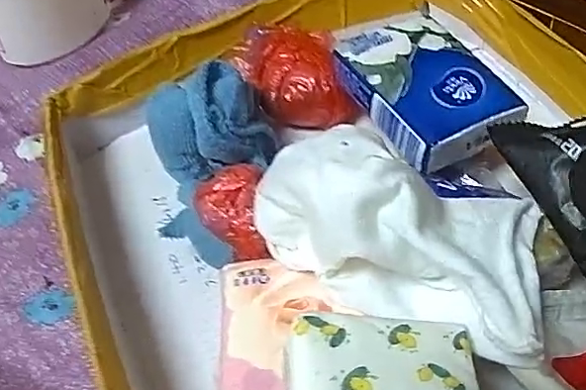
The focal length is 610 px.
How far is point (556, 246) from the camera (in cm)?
20.7
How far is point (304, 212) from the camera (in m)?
0.202
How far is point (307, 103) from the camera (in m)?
0.278
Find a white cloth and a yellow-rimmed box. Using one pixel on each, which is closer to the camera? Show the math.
White cloth: at (346, 214), depth ~ 18.6 cm
Yellow-rimmed box: at (93, 120), depth ~ 29.0 cm
Depths: 18.6 < 29.0
Answer: white cloth
